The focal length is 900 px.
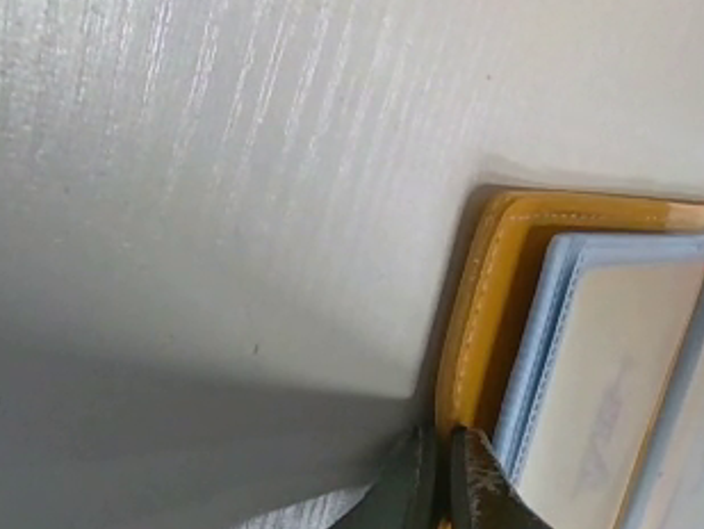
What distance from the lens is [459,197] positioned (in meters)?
0.14

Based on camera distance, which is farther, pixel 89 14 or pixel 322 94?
pixel 322 94

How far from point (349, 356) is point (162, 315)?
0.03m

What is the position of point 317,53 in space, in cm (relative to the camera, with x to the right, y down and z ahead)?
(-0.4, -2.5, 10.9)

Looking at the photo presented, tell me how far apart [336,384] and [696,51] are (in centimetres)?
9.8

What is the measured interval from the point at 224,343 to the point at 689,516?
0.18m

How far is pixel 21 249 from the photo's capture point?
0.09 metres

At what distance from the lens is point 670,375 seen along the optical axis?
19.1cm

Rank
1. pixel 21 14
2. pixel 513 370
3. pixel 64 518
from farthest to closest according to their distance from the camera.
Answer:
pixel 513 370
pixel 64 518
pixel 21 14

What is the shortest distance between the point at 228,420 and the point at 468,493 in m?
0.04

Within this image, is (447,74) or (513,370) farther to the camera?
(513,370)

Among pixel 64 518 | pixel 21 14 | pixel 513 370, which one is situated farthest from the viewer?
pixel 513 370

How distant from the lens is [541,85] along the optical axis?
14.0cm

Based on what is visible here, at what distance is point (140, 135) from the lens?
0.10 metres

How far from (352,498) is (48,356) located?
62 mm

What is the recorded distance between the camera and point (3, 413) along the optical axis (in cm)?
9.8

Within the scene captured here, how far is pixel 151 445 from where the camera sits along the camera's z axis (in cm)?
11.3

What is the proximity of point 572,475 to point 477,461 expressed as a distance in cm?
6.7

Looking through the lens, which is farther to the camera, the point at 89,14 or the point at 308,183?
the point at 308,183

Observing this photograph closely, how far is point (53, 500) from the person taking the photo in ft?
0.35

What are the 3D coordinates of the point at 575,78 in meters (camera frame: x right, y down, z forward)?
(0.037, -0.030, 0.145)

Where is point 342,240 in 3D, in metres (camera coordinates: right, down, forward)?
(-0.001, -0.003, 0.123)

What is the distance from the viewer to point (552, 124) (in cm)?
14.5
